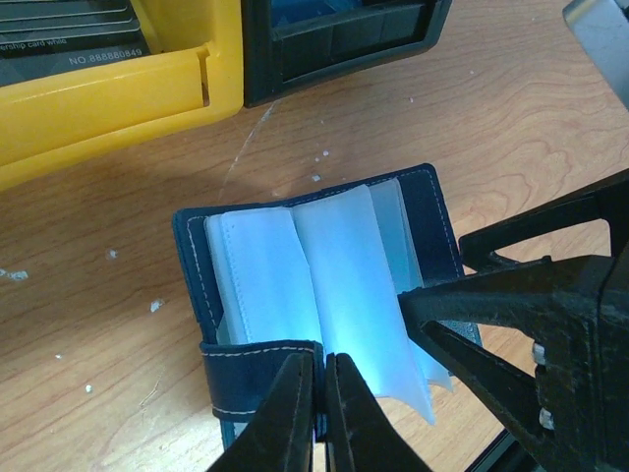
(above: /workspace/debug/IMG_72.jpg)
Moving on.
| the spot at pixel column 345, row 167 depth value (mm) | 211 |
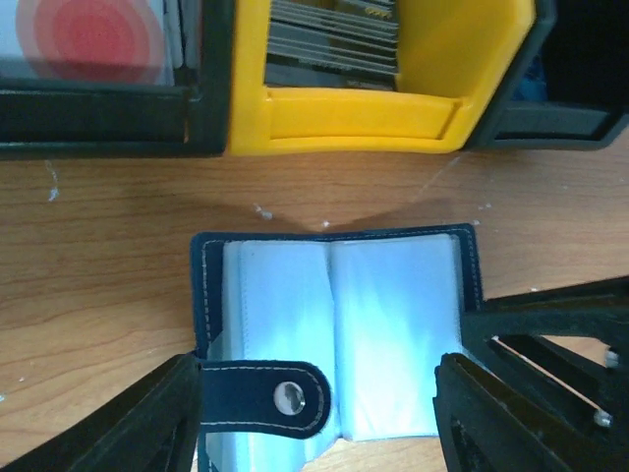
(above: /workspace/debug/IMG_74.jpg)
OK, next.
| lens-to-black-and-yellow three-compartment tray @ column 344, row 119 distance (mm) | 165 |
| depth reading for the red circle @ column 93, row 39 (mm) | 162 |
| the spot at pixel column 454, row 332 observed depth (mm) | 183 |
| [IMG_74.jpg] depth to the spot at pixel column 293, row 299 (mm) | 160 |
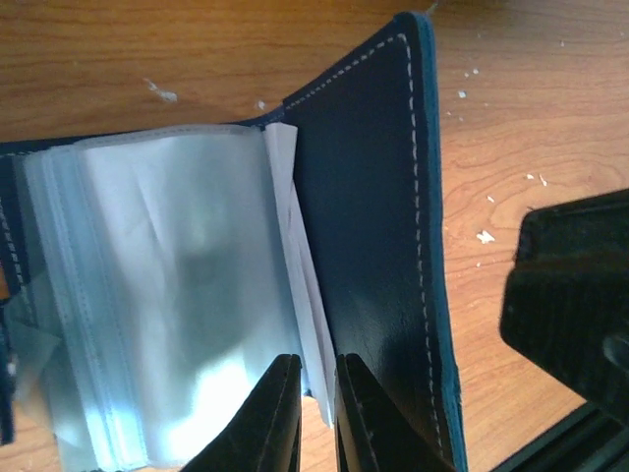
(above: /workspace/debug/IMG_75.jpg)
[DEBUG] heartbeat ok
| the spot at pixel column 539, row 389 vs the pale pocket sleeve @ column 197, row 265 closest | pale pocket sleeve @ column 197, row 265 |
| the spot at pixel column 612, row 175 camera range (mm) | 246 |
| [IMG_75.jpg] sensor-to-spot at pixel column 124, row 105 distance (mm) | 119 |
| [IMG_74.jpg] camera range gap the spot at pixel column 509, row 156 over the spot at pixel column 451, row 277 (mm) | 69 |
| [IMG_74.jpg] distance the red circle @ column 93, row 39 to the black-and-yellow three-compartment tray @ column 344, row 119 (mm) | 112 |
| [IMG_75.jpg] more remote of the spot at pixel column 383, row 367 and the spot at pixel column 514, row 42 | spot at pixel column 514, row 42 |
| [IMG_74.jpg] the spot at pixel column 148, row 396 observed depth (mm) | 71 |
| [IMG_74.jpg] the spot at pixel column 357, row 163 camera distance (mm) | 212 |
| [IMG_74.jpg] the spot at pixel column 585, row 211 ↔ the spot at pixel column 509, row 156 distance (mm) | 79 |
